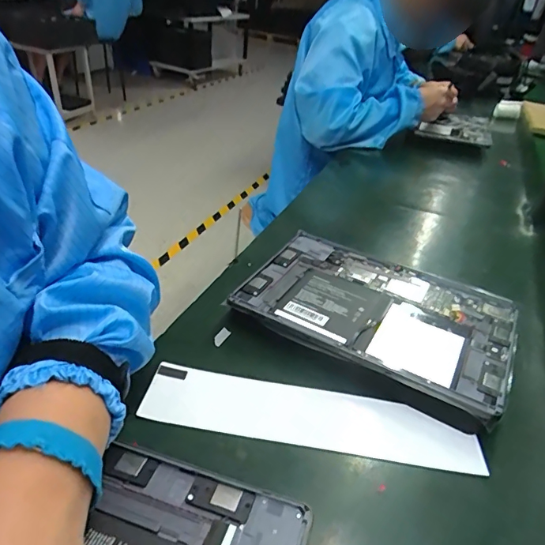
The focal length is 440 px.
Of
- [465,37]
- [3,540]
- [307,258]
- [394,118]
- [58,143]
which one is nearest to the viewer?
[3,540]

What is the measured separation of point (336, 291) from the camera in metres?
0.462

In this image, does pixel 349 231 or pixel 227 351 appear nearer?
pixel 227 351

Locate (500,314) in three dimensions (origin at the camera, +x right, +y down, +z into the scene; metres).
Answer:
(0.232, 0.043, 0.450)

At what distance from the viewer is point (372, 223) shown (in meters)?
0.705

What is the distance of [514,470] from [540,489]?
20mm

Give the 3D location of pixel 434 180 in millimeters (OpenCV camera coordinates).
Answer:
(311, -176, 846)

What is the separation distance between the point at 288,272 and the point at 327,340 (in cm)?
11.5

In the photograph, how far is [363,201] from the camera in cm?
83.5

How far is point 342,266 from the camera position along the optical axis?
0.506 m

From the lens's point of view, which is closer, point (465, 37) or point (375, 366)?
point (375, 366)

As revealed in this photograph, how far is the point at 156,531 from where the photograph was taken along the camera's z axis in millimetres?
257

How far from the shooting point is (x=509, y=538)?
0.288 meters

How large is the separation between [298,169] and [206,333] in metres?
0.685

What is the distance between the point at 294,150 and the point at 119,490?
2.862 feet

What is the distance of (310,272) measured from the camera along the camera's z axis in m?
0.487

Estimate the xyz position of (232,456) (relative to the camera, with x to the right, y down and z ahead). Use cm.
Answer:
(-2.9, 13.6, 32.7)

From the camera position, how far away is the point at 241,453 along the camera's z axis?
1.078ft

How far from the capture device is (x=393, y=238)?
0.629 meters

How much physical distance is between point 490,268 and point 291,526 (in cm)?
46.2

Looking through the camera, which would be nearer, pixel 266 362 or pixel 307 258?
pixel 266 362

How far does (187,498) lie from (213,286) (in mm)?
269

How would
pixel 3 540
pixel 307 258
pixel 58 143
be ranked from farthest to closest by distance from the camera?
pixel 307 258 > pixel 58 143 > pixel 3 540
